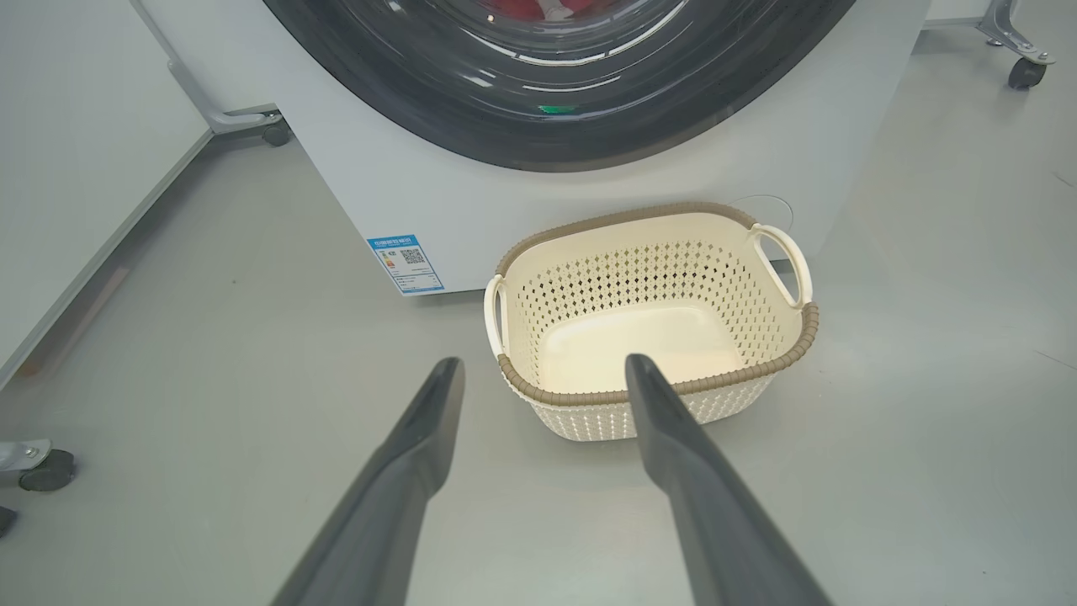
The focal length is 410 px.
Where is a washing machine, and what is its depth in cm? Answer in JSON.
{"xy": [502, 119], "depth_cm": 35.4}
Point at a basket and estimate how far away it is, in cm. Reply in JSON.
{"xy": [649, 280], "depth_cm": 50.7}
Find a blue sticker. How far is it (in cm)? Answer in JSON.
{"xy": [398, 249], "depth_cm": 53.0}
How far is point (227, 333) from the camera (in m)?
0.612
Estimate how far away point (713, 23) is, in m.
0.300
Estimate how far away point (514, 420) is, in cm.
46.2
